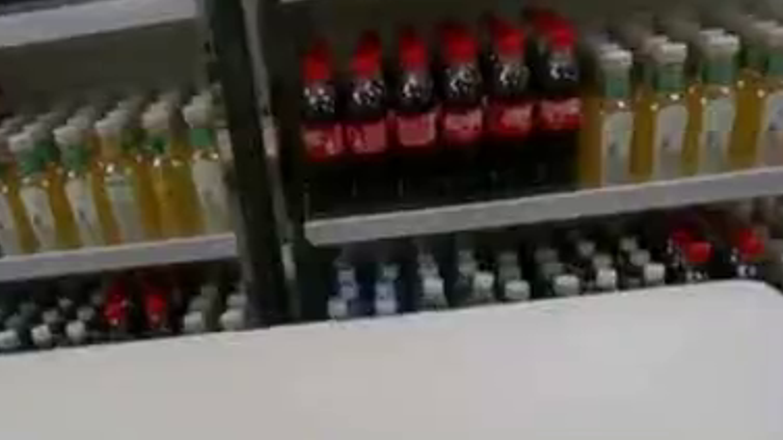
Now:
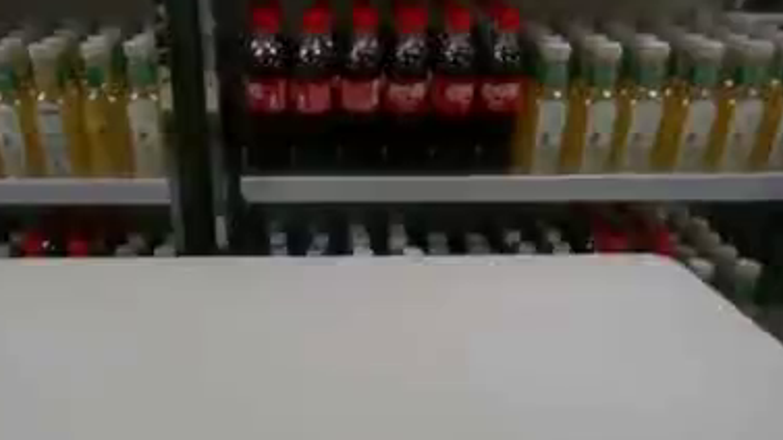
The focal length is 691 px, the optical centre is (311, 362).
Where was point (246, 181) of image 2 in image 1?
[309, 227]
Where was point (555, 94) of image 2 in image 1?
[618, 104]
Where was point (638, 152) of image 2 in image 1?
[715, 151]
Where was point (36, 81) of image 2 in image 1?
[103, 155]
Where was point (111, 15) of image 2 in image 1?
[167, 82]
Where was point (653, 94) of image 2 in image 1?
[724, 90]
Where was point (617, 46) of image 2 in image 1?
[681, 47]
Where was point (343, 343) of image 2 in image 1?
[424, 410]
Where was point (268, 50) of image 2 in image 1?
[321, 97]
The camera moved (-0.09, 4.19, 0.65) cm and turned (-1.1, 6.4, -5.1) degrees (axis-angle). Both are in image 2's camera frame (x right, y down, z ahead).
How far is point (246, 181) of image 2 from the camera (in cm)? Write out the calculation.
In image 1: (309, 227)
Lens distortion: small
With the camera's turn undone = (309, 227) rotated by (1.1, -6.4, 5.1) degrees = (244, 209)
Shift in y = 209 - 181 = 28 px
Pixels from centre = 209 - 362 = -153 px
Depth = (focal length × move down - pixels from centre × move ahead) / shift = (691 × 4.19 - (-153) × 0.65) / 28 = (2895.29 - (-99.45)) / 28 = 2994.74 / 28 = 107.0 cm
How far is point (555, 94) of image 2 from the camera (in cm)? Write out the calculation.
In image 1: (618, 104)
Lens distortion: small
With the camera's turn undone = (618, 104) rotated by (1.1, -6.4, 5.1) degrees = (552, 124)
Shift in y = 124 - 94 = 30 px
Pixels from centre = 124 - 362 = -238 px
Depth = (focal length × move down - pixels from centre × move ahead) / shift = (691 × 4.19 - (-238) × 0.65) / 30 = (2895.29 - (-154.7)) / 30 = 3049.99 / 30 = 101.7 cm
